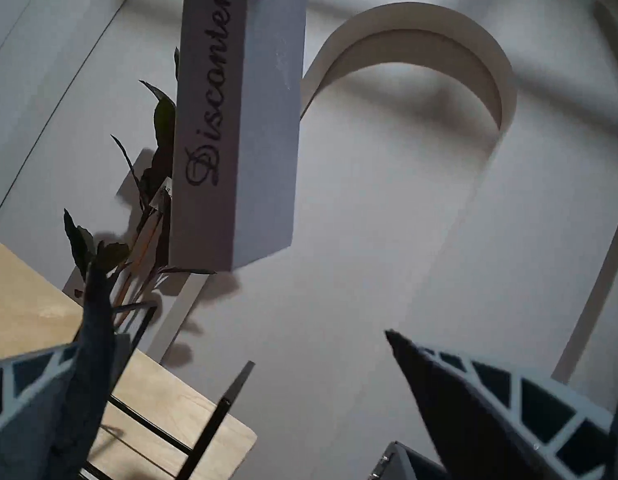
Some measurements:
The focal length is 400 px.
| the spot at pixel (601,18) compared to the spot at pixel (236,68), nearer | The spot at pixel (236,68). |
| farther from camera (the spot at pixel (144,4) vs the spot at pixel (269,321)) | The spot at pixel (144,4). |
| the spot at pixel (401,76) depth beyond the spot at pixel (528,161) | 31 cm. |
